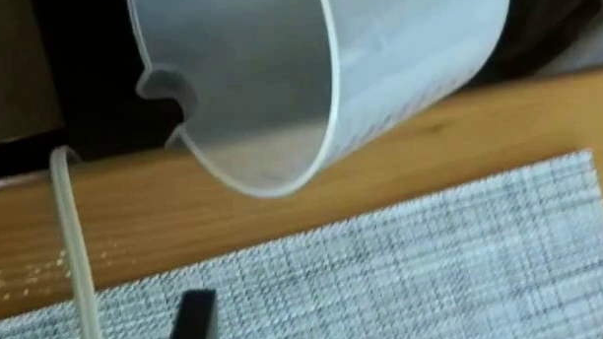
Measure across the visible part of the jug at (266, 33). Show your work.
True span ≈ 15.1 cm
Endpoints: (134, 33), (502, 33)
Apparent span = 502 - 134 = 368 px
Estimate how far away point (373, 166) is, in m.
0.334
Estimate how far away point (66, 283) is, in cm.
30.1
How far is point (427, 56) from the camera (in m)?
0.264
